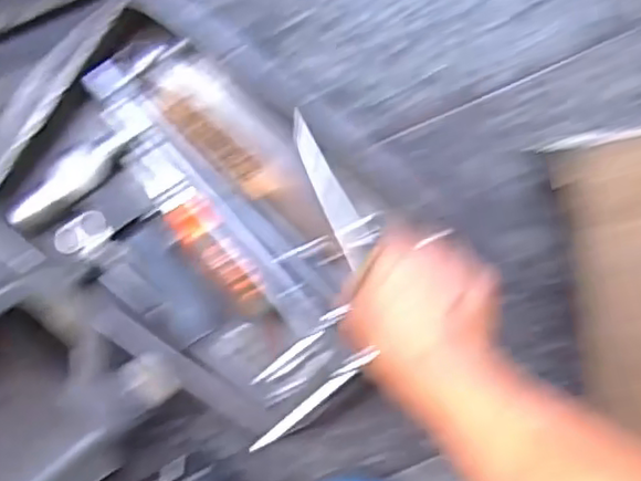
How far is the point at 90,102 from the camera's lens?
1.962 feet

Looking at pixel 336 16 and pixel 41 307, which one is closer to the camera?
pixel 41 307

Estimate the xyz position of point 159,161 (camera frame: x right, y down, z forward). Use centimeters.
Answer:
(-13.7, -6.7, 60.6)

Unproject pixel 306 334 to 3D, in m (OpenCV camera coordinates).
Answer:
(-0.012, 0.082, 0.633)

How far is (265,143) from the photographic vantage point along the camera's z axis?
60.7 centimetres

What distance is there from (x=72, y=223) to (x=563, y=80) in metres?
0.45

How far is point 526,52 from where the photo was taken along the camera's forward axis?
641 millimetres

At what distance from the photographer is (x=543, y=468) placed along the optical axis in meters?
0.35

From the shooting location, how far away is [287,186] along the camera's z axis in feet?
2.01

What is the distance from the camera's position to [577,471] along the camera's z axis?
33.2 centimetres

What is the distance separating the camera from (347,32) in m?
0.62

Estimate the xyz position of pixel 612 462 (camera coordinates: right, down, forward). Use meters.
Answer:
(0.126, 0.096, 0.322)

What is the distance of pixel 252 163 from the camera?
601mm

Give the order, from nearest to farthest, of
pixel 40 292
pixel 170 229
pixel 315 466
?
pixel 40 292, pixel 170 229, pixel 315 466

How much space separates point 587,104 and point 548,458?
1.319ft

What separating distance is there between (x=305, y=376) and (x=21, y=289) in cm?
25.3

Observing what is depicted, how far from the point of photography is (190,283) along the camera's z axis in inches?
23.86

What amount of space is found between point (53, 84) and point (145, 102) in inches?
2.90

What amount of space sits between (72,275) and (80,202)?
0.07m

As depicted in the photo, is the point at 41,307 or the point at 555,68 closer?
the point at 41,307

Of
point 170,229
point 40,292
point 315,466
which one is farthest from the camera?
point 315,466

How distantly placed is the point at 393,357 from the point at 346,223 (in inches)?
5.34
